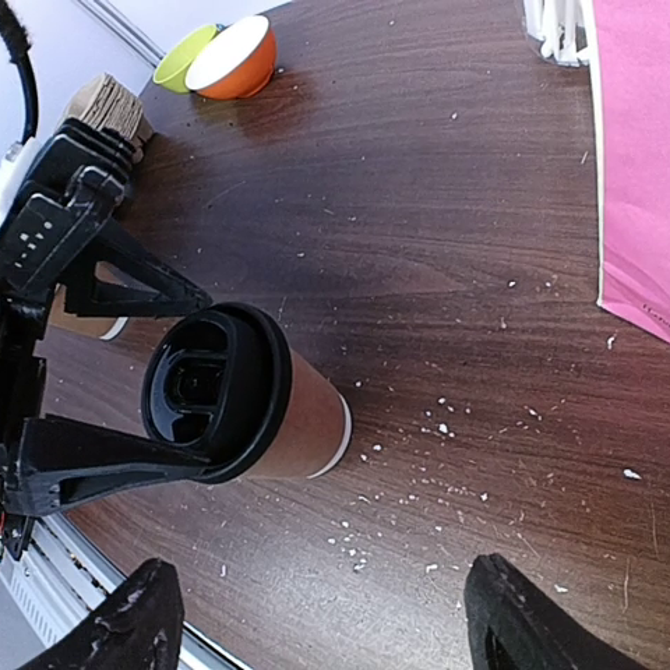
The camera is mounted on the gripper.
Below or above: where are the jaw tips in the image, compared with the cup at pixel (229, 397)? below
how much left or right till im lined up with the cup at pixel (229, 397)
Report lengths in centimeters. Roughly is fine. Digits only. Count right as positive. -4
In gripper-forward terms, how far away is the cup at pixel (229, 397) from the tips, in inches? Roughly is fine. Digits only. 4
